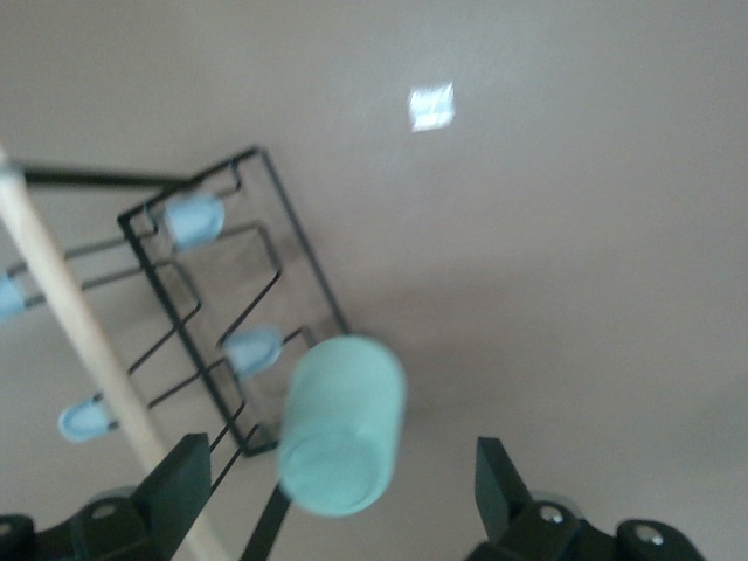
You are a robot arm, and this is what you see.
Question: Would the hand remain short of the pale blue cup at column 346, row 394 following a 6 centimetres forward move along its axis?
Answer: Yep.

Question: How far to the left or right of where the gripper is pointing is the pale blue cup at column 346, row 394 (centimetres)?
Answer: Left: 0.5 centimetres.

